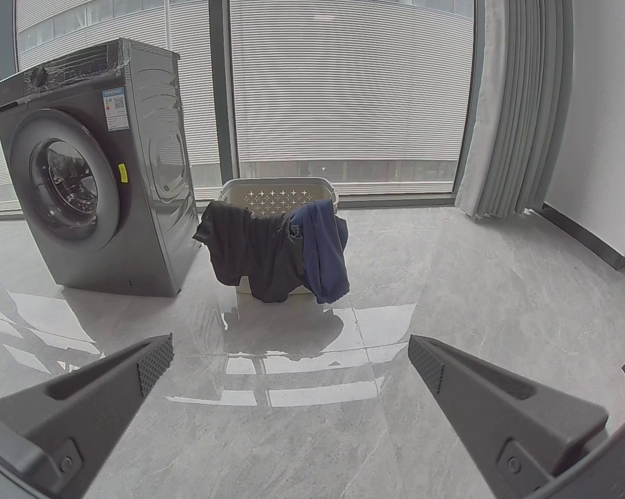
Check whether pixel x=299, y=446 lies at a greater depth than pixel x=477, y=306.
no
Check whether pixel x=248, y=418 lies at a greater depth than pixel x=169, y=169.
no
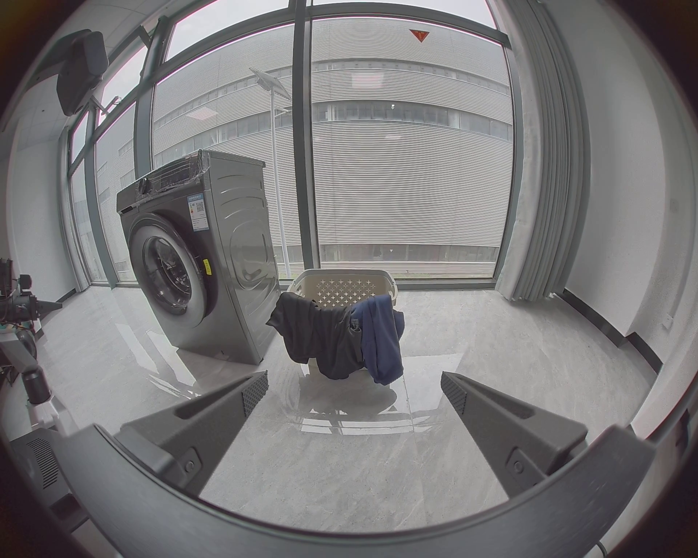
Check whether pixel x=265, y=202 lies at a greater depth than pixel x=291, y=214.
no
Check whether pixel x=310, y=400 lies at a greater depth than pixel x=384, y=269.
no
